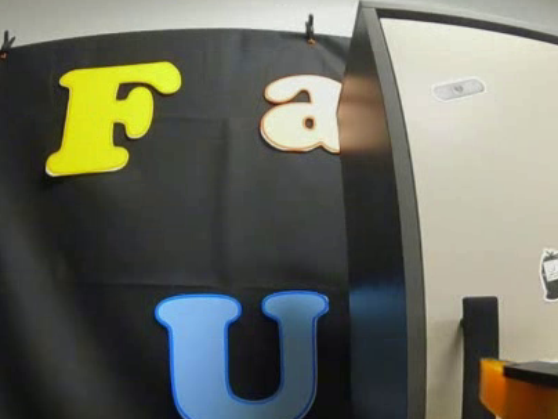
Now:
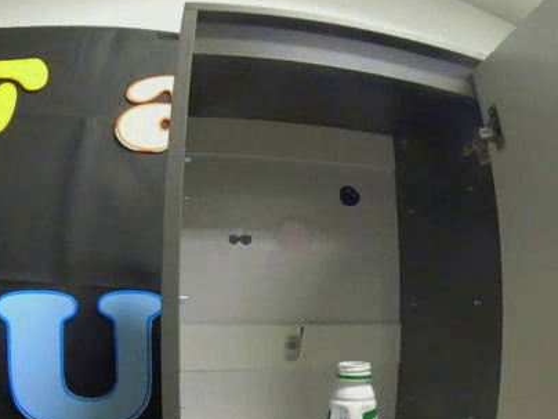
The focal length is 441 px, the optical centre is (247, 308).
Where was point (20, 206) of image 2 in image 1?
[171, 210]
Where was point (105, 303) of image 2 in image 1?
[269, 304]
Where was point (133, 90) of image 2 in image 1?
[270, 91]
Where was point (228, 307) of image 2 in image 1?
hidden
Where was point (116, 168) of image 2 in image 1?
[267, 168]
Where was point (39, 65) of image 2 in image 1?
[170, 68]
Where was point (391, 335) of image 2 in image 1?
out of view
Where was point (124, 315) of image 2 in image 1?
[289, 316]
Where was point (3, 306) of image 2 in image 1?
[163, 311]
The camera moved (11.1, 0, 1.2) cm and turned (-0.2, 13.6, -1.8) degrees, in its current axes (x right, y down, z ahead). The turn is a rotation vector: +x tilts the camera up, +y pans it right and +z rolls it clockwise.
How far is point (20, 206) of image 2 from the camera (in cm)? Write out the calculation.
Same point in image 1: (171, 210)
Lens distortion: too large to triangulate
Depth by eye: about 71.9 cm
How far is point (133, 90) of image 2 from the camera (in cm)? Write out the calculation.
Same point in image 1: (270, 91)
Lens distortion: too large to triangulate
Depth by eye: about 81.9 cm
